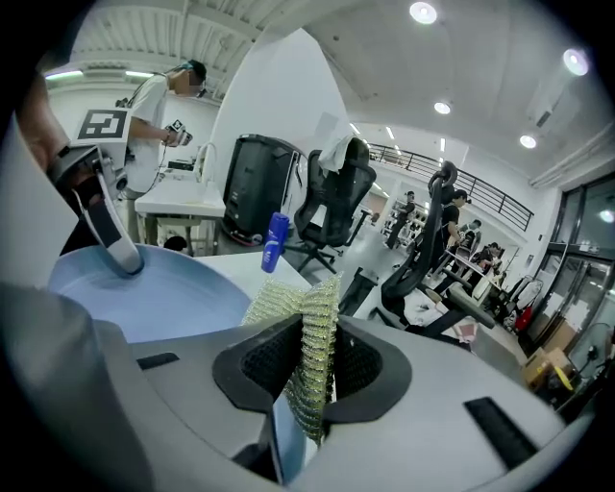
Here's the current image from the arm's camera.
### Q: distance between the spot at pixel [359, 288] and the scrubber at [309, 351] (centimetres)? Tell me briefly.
Somewhere around 20.4 cm.

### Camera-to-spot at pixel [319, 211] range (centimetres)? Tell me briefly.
107.4 cm.

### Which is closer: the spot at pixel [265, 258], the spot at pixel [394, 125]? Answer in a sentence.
The spot at pixel [265, 258] is closest.

